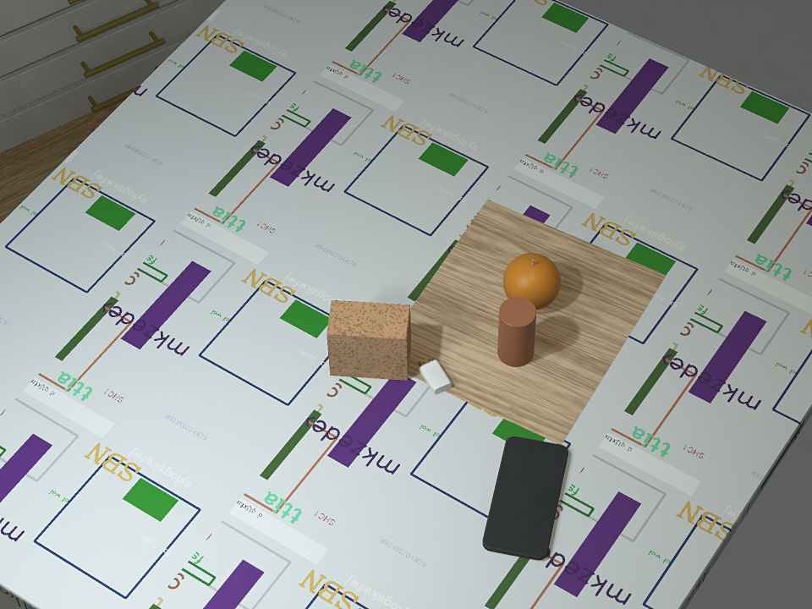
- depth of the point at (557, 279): 2.4 metres.
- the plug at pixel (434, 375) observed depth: 2.4 metres.
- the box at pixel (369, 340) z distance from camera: 2.3 metres.
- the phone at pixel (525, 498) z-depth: 2.3 metres.
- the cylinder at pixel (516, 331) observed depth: 2.3 metres.
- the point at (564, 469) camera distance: 2.3 metres.
